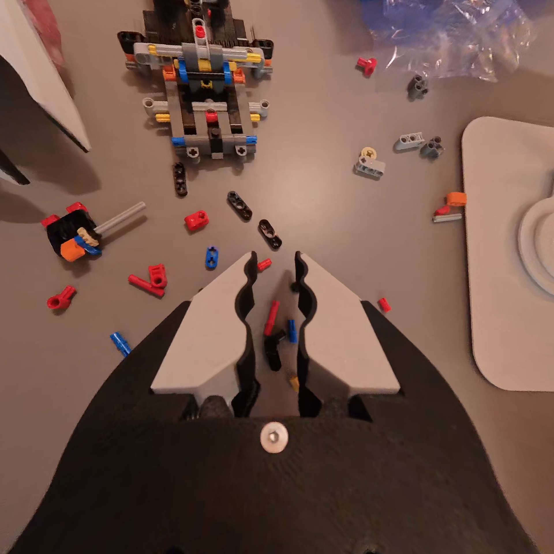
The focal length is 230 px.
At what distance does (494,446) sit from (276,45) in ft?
1.151

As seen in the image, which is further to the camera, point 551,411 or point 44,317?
point 551,411

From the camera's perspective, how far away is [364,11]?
20.5 centimetres

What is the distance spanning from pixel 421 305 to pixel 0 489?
0.285 m

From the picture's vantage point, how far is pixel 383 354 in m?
0.072

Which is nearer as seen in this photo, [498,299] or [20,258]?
[20,258]

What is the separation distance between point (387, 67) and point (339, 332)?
237mm

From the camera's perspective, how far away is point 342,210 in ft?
0.587

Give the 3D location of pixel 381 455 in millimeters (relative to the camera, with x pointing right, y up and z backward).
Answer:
(21, -36, -47)

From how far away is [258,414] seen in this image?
15.3 centimetres

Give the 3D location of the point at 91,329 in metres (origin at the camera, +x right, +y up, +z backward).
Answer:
(-0.116, -0.033, -0.146)

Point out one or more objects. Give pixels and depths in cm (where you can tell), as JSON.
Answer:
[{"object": "blue pin", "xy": [292, 329], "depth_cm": 15.7}, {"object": "red pin", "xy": [271, 317], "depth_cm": 15.6}, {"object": "black connector", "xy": [272, 351], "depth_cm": 15.2}, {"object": "clear plastic bag", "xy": [449, 39]}]

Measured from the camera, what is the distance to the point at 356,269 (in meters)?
0.174

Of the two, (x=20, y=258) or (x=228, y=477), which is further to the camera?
(x=20, y=258)

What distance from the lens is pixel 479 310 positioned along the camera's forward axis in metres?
0.178

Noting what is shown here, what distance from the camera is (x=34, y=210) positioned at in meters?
0.150

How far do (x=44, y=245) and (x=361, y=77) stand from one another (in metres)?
0.270

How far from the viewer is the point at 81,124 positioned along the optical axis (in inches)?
5.10
